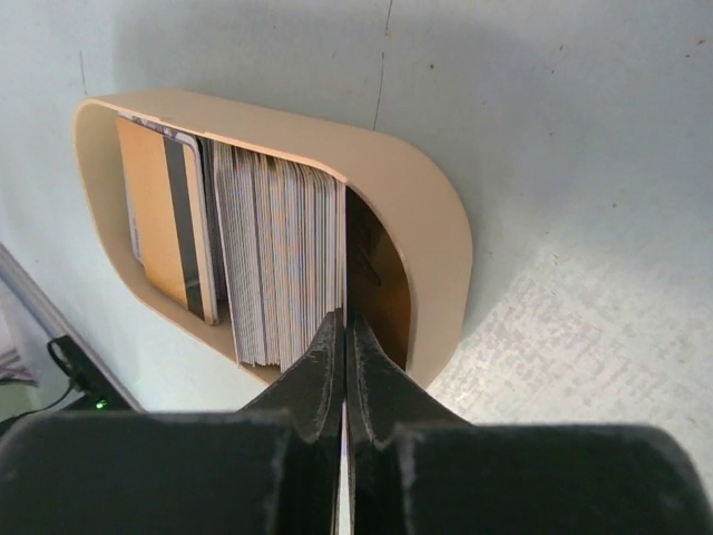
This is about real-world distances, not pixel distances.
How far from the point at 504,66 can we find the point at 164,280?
17.9 cm

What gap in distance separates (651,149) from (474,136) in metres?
0.047

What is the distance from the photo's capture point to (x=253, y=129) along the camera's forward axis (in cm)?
15.5

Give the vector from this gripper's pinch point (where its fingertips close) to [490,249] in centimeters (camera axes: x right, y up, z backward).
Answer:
(4.7, 2.3, -0.7)

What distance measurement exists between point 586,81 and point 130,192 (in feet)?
0.626

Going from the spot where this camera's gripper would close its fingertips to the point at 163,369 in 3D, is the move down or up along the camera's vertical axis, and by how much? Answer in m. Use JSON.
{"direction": "down", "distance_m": 0.066}

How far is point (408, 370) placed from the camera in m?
0.139

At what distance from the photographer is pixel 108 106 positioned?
186 millimetres

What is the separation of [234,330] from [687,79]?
162mm

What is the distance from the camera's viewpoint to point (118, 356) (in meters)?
0.445

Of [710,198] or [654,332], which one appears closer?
[710,198]

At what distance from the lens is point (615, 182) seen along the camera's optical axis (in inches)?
4.92

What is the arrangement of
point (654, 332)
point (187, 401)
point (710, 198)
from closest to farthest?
point (710, 198) < point (654, 332) < point (187, 401)

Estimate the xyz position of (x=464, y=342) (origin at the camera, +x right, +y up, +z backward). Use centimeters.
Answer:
(4.0, -2.8, -17.9)

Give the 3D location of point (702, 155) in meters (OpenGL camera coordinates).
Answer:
(0.080, 0.026, -0.111)

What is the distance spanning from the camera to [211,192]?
0.183 m

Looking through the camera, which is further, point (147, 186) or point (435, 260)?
point (147, 186)

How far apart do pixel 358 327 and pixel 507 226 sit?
0.194 feet

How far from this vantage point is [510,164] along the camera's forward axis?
140 millimetres

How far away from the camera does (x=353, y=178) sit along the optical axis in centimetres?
12.5

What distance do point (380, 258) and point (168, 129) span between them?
0.095 meters

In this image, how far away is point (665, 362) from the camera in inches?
5.33

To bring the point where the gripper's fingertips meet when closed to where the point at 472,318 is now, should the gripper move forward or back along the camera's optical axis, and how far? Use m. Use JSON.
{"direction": "forward", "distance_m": 0.022}

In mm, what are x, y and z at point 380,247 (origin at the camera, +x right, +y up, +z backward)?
(8, 7, -162)

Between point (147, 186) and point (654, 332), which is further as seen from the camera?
point (147, 186)

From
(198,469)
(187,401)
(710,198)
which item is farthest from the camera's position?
(187,401)

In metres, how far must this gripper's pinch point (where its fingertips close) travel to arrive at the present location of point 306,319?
0.022
